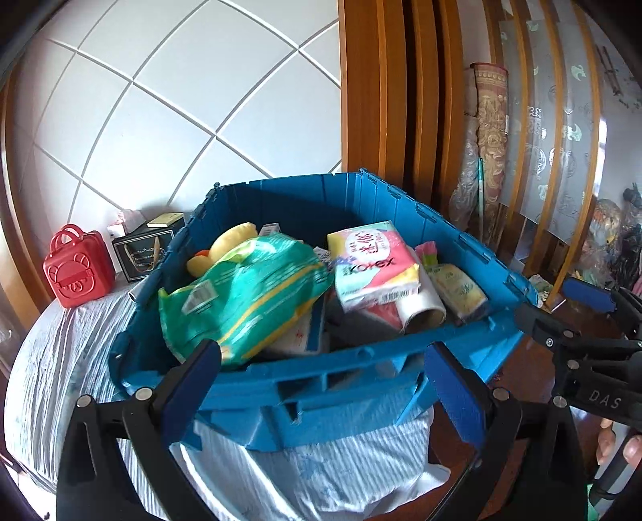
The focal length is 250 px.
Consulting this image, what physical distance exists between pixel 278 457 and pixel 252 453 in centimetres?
4.4

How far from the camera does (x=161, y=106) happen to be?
0.564 meters

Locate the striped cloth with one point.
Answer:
(60, 361)

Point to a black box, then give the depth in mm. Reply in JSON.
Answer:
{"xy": [141, 257], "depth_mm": 699}

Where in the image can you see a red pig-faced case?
(78,273)

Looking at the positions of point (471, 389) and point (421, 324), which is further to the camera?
point (421, 324)

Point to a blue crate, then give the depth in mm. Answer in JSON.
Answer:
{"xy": [133, 321], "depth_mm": 168}

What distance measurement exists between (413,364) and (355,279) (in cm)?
8.6

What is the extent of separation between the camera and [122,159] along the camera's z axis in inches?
23.89

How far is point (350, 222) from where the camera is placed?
70.3 centimetres

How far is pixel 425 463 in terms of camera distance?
29.1 cm

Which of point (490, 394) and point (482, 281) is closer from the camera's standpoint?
point (490, 394)

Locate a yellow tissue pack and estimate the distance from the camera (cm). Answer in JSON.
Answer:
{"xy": [462, 293], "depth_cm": 25.7}

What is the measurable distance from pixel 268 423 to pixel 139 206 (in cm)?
89.9

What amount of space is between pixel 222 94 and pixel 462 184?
3.235 feet

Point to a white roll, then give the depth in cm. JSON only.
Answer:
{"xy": [421, 309], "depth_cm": 21.2}

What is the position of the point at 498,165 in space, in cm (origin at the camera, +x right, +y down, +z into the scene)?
(81.3, -47.8, 82.8)

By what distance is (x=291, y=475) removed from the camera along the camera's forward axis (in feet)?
0.957

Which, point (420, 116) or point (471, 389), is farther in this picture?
point (420, 116)

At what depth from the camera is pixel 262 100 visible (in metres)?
0.669

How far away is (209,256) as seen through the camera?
0.956ft

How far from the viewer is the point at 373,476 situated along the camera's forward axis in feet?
0.936

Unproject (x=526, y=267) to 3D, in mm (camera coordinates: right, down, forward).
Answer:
(1096, -20, 973)
